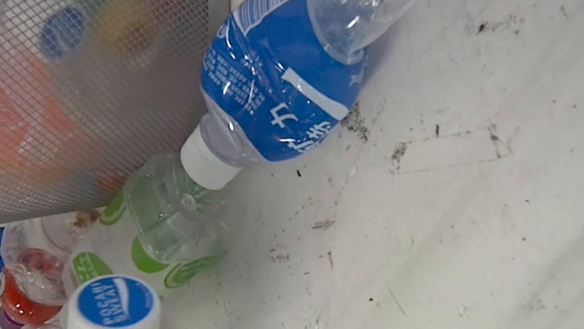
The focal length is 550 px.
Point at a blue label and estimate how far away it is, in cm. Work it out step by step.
Position in the image: (274, 80)
Opposite edges: (244, 1), (329, 132)
Size in the image = sqrt((329 - 244)^2 + (132 - 1)^2) = 156 px
Real size ≈ 6.3 cm
Depth = focal length * real size / size in the image = 550 * 6.3 / 156 = 22.2 cm
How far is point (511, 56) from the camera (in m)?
0.215
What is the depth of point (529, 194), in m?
0.212
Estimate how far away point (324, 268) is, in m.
0.282
